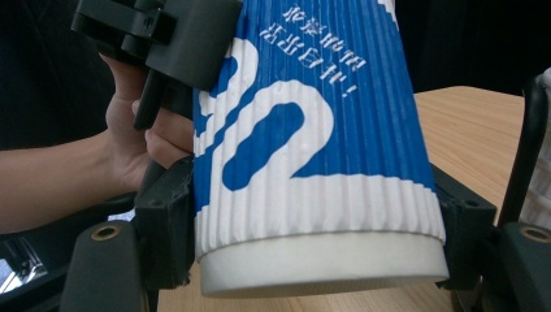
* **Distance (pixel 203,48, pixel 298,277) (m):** 0.052
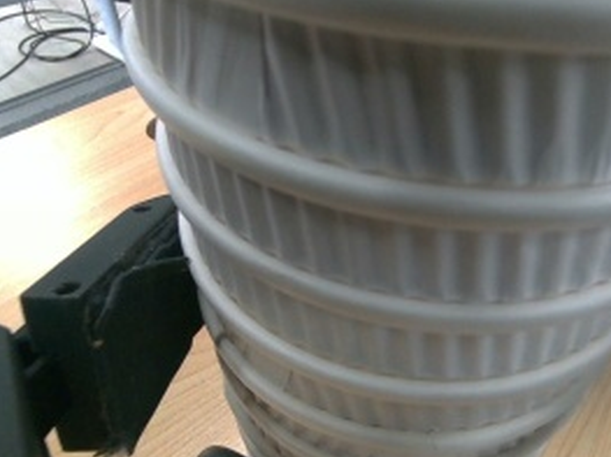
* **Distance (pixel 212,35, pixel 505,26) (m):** 0.023
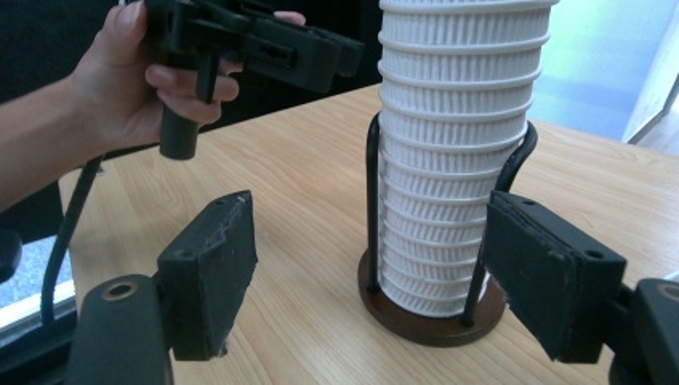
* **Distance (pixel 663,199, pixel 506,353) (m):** 0.266
